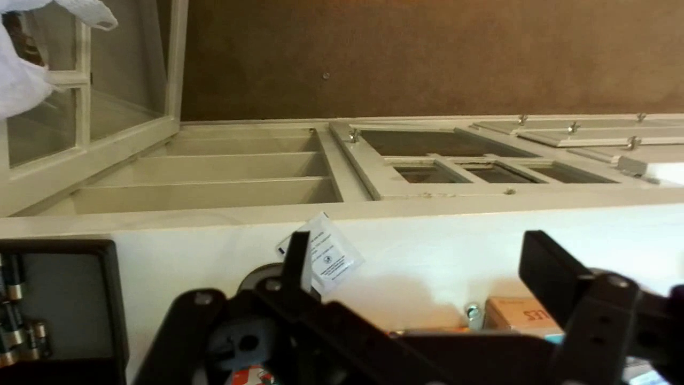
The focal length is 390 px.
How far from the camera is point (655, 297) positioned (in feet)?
0.382

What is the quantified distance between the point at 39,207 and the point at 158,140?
0.532 m

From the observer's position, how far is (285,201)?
2.577 ft

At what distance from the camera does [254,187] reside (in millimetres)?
773

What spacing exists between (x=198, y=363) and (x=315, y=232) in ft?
1.101

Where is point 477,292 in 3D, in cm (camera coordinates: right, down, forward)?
(15.6, 11.4, 45.9)

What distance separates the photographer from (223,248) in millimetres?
411

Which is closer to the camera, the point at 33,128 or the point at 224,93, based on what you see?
the point at 33,128

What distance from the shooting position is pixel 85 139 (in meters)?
0.715

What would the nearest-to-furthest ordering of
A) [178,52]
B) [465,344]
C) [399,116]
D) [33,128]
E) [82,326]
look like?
[465,344] < [82,326] < [33,128] < [178,52] < [399,116]

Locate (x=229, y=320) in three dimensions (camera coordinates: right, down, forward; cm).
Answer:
(-3.2, 3.4, 10.8)

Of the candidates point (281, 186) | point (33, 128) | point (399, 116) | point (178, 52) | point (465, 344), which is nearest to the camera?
point (465, 344)

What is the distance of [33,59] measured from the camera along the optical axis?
0.570 meters

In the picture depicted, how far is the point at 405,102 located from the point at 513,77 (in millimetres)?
439

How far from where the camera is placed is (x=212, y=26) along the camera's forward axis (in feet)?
4.344

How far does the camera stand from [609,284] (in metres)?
0.115

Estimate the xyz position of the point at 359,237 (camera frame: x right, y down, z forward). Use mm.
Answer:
(16, 46, 426)

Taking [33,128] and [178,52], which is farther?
[178,52]

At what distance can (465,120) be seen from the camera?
1483mm

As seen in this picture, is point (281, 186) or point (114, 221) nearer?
point (114, 221)

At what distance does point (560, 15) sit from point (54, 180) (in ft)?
5.450

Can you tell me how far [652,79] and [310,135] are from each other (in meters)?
1.426

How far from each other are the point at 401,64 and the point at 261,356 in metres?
1.441
